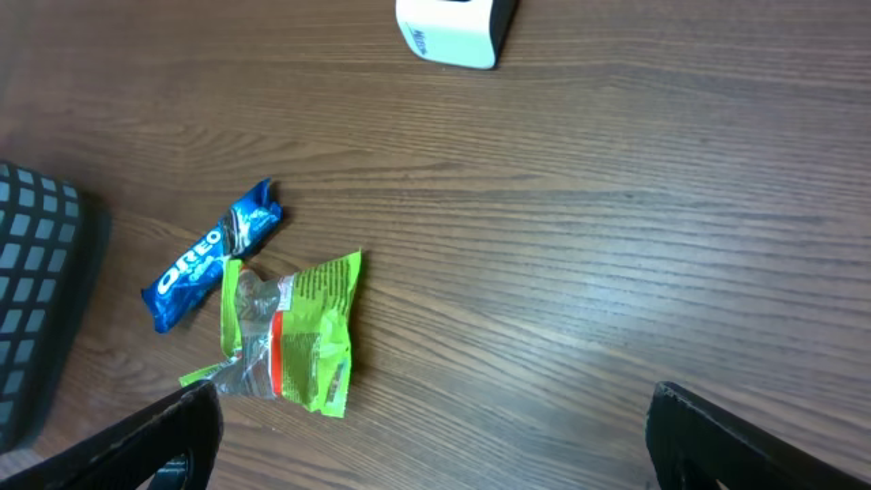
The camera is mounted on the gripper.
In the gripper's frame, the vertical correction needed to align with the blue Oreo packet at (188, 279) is 5.9 in down.
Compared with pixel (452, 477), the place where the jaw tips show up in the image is higher.
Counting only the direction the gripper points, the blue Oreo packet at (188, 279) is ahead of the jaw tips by 12.6 in.
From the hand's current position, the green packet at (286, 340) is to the left.
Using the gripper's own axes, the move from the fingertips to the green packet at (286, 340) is 4.9 in left, 6.3 in down and 9.2 in forward.
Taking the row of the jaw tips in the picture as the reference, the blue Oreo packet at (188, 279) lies above it.
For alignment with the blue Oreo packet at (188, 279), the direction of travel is left.
